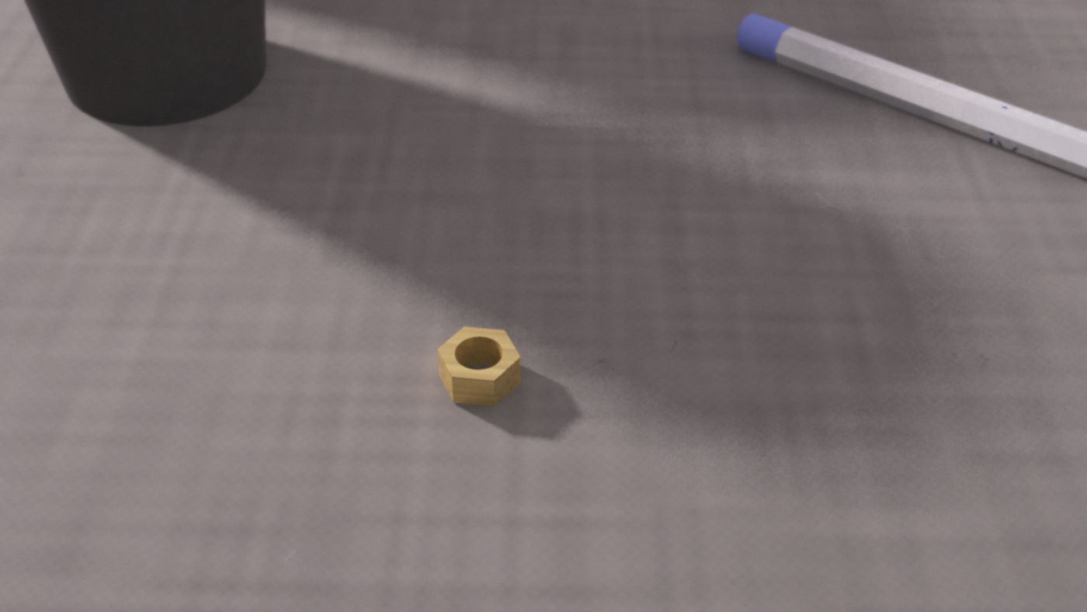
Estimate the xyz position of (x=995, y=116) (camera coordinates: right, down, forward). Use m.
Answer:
(0.102, -0.042, 0.271)

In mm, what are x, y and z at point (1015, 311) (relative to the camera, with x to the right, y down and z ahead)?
(91, 1, 233)

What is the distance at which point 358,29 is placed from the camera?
313 millimetres

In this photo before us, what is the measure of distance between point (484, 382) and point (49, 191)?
0.375ft

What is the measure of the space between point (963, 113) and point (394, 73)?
5.31 inches

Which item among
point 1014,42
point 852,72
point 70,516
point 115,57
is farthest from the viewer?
point 1014,42

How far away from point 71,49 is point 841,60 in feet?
0.578

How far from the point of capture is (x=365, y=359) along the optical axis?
0.727 ft

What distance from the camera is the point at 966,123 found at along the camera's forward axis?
0.902ft

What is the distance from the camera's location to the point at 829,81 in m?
0.295

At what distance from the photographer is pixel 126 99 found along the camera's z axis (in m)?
0.272

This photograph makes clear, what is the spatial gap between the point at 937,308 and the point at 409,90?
133 mm

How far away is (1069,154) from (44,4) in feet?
0.733

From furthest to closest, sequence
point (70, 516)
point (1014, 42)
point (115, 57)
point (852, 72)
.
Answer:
point (1014, 42)
point (852, 72)
point (115, 57)
point (70, 516)

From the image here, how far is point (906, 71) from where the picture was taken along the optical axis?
0.930ft

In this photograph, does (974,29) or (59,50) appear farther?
(974,29)

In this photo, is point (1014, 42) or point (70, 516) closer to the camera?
point (70, 516)

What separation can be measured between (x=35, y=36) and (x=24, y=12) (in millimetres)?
14

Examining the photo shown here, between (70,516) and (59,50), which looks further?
(59,50)

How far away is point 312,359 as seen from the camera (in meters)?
0.221

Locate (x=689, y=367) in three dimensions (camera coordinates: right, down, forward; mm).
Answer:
(27, 11, 221)

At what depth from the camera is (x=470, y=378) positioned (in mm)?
209

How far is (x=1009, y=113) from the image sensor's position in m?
0.270
